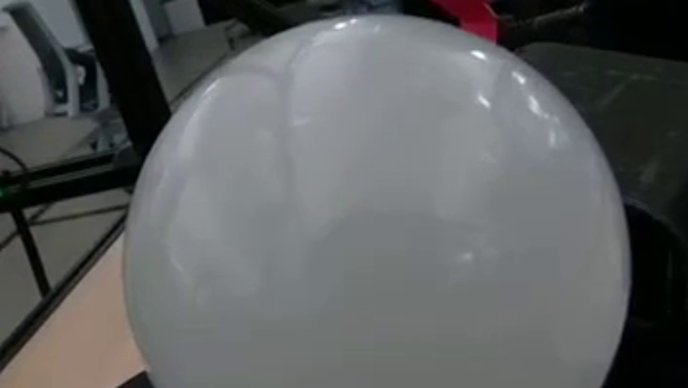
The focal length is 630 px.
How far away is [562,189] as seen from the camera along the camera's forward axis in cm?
5.9

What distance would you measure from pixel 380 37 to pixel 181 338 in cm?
3.5

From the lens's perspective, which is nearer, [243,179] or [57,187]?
[243,179]

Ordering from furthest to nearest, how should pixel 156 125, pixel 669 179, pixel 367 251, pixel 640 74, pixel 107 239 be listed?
1. pixel 156 125
2. pixel 107 239
3. pixel 640 74
4. pixel 669 179
5. pixel 367 251

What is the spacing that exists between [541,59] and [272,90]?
9.8cm

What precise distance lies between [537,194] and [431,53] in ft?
0.056

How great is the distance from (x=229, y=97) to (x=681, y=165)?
0.083 m

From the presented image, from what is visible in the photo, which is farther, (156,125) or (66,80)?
(66,80)

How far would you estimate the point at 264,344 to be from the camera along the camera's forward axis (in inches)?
2.17

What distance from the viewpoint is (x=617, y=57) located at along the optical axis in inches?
5.38

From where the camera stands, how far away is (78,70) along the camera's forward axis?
135.57 inches

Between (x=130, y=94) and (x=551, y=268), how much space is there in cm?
52.4

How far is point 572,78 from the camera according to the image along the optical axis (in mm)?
134

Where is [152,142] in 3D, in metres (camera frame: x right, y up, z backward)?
(-0.171, 0.046, -0.553)

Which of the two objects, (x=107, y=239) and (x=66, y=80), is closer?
(x=107, y=239)

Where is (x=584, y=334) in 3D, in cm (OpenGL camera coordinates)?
(2.2, -1.3, -5.9)

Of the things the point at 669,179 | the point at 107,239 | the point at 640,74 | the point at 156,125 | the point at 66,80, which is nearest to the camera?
the point at 669,179

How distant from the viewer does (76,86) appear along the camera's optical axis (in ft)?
11.252

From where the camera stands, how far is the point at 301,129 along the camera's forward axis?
58 millimetres

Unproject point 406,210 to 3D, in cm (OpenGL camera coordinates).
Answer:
(0.5, -0.2, -5.5)

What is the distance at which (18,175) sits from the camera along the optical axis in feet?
2.058

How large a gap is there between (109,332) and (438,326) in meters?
0.329

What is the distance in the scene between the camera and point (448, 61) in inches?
2.47
